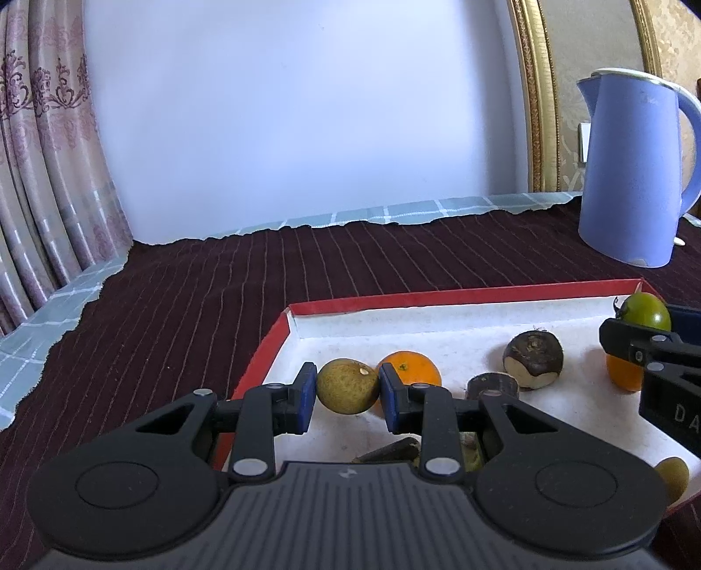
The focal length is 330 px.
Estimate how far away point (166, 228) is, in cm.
93.6
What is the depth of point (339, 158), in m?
0.760
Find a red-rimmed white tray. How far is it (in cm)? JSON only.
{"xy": [463, 329], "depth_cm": 24.5}
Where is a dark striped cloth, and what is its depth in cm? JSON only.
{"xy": [181, 321], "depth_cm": 33.4}
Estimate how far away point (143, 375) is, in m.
0.261
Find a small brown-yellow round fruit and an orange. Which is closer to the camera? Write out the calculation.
Small brown-yellow round fruit: at (346, 384), depth ≈ 13.6 cm
Orange: at (412, 367), depth ≈ 18.5 cm
Compare the depths: 13.6 < 18.5
Answer: small brown-yellow round fruit
